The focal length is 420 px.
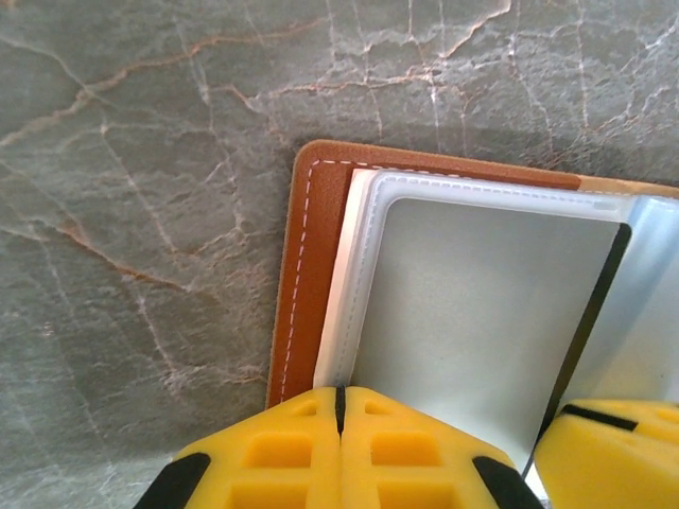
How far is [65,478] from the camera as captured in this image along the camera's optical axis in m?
0.084

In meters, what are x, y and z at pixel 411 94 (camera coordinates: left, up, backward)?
(-0.015, 0.030, -0.079)

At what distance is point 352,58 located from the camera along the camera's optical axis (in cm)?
7.3

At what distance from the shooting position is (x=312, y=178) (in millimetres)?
74

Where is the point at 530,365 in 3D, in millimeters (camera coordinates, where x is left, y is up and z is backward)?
(-49, -27, -103)

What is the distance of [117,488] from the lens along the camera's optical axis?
0.089m

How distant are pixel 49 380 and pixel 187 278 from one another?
0.031 m

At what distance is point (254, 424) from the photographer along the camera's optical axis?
73 millimetres

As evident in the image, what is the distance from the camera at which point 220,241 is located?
77mm

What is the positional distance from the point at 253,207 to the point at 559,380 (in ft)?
0.292

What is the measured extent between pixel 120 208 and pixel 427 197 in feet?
0.178

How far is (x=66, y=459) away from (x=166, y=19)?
3.29 inches

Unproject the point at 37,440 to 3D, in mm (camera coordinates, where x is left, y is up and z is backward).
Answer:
(57, -35, -79)

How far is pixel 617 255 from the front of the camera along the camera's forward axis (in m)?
0.097

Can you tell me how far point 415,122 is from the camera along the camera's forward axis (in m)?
0.081

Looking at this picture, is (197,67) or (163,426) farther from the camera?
(163,426)

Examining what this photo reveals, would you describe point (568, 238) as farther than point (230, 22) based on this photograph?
Yes

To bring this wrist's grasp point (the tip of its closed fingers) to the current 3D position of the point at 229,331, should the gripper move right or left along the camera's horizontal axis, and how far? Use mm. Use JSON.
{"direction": "left", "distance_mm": 22}

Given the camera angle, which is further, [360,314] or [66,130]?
[360,314]

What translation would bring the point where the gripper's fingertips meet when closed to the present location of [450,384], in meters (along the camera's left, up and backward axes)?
(-0.026, 0.004, -0.005)

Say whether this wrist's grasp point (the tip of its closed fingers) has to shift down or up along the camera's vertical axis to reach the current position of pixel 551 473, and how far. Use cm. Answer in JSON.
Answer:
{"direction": "down", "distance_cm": 1.7}

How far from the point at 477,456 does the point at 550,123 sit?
0.071 m

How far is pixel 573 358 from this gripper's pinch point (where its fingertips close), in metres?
0.062

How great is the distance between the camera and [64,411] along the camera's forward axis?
3.10 inches

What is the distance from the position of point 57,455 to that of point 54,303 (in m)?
0.033
